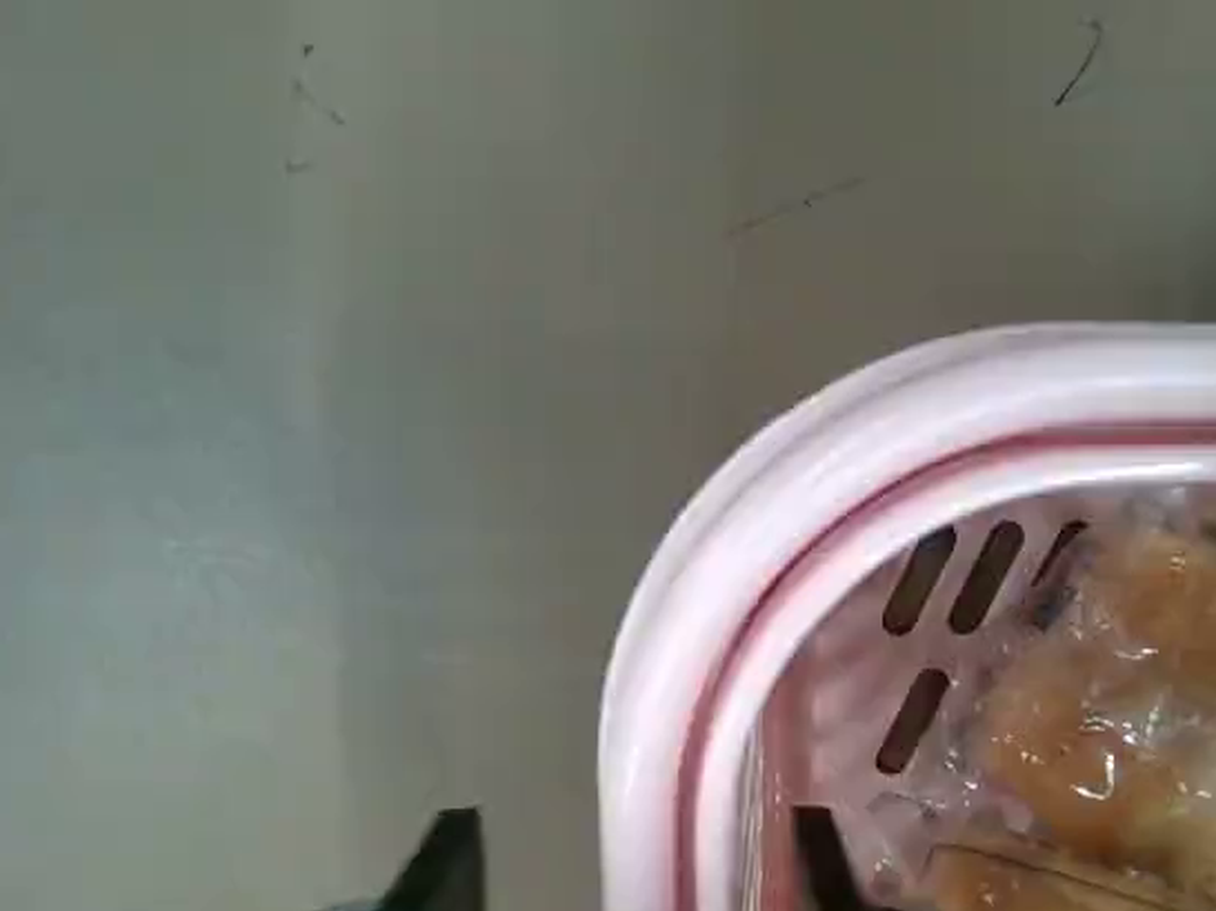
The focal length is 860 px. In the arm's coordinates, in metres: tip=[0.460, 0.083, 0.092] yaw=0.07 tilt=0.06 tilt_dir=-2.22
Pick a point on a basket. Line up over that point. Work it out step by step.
Basket: pixel (808, 609)
Where the gripper would land: (642, 838)
Offset right in the picture ≈ 0.025 m
Offset up in the picture ≈ 0.056 m
Picture right, in the arm's axes = (cos(yaw), sin(yaw)) = (cos(0.07), sin(0.07)) = (0.998, 0.070)
Picture up, in the arm's axes = (-sin(yaw), cos(yaw)) = (-0.070, 0.998)
Move = offset right · picture right + offset up · picture up = 0.025 · (0.998, 0.070) + 0.056 · (-0.070, 0.998) = (0.021, 0.058) m
Target = tip + move = (0.460, 0.083) + (0.021, 0.058) = (0.481, 0.141) m
Distance to move = √(0.021² + 0.058²) = 0.062 m
Lined up already (within 0.02 m)? 0.062 ≥ 0.02, so no
